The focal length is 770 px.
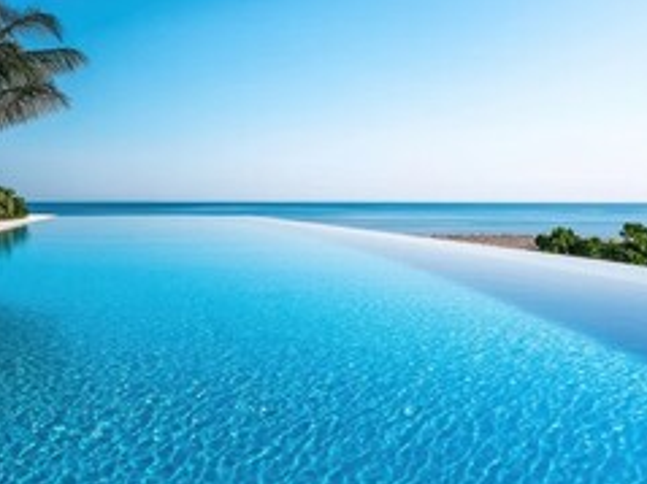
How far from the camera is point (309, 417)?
353 centimetres

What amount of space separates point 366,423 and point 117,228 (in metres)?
18.6

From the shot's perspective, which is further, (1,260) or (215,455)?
(1,260)

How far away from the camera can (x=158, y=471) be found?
8.90ft

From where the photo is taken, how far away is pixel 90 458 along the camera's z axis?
2.77 metres

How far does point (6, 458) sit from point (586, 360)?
3.76 meters

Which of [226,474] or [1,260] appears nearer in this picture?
[226,474]

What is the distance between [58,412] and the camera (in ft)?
10.8

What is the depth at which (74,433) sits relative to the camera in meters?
3.02

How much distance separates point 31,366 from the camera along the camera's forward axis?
4078 millimetres

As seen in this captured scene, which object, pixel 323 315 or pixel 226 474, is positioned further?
pixel 323 315

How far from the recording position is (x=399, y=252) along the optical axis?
1365cm

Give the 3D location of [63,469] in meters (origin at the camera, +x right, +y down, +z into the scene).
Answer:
(-0.93, 0.82, 2.63)

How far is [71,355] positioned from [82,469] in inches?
75.4

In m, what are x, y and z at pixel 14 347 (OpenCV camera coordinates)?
(-1.93, 0.67, 4.54)

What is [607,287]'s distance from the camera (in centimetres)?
904

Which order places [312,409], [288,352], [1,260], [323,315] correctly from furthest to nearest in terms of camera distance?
[1,260] → [323,315] → [288,352] → [312,409]

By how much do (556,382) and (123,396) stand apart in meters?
2.39

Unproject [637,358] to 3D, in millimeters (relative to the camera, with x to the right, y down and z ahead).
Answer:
(1876, 716, 5419)

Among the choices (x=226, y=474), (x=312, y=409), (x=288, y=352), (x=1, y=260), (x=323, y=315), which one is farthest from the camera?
(x=1, y=260)

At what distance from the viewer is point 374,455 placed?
3117mm

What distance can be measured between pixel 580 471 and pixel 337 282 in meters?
6.02

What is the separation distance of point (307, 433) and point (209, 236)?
48.9 feet
